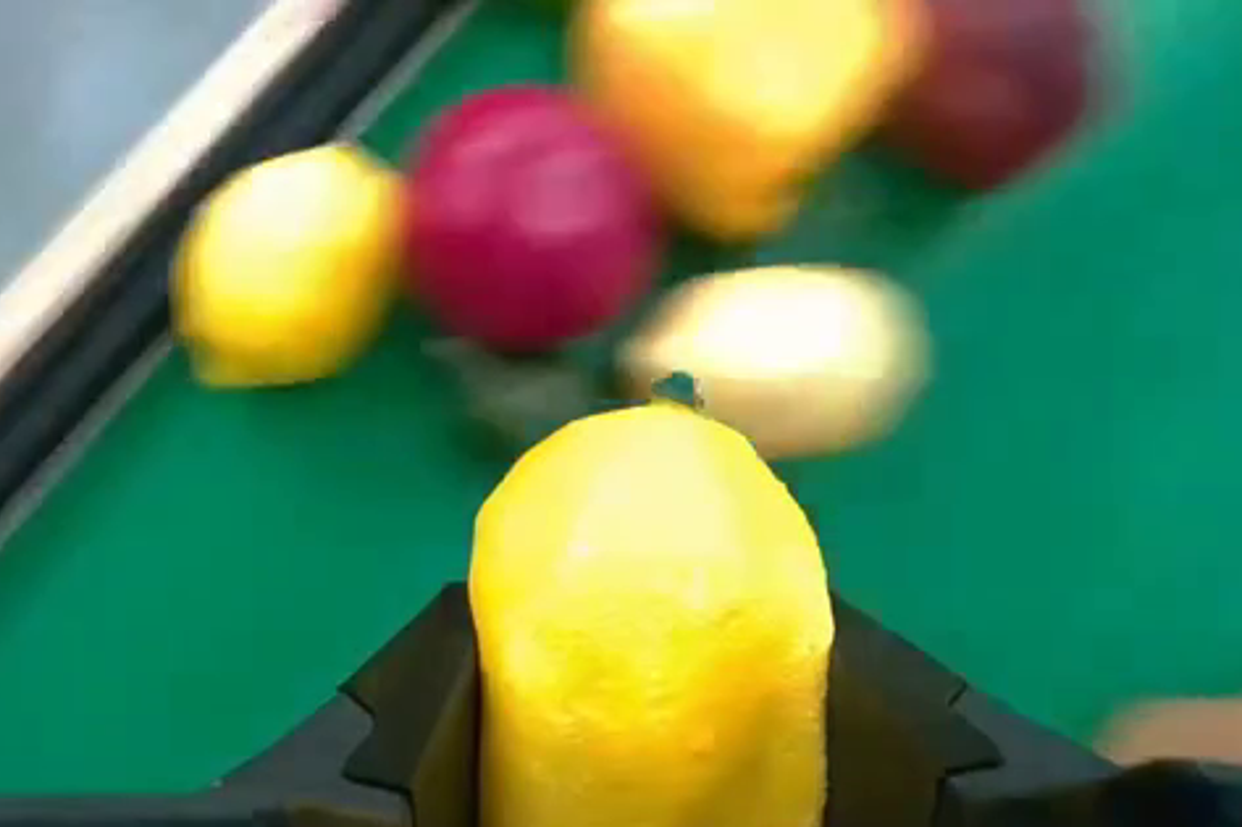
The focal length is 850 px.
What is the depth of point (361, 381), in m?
0.258
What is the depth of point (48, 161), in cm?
109.6
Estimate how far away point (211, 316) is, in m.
0.213
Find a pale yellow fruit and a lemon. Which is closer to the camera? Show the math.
Pale yellow fruit: at (799, 345), depth ≈ 22.0 cm
Lemon: at (647, 573), depth ≈ 8.1 cm
Compare the depths: 8.1 < 22.0
Closer: lemon
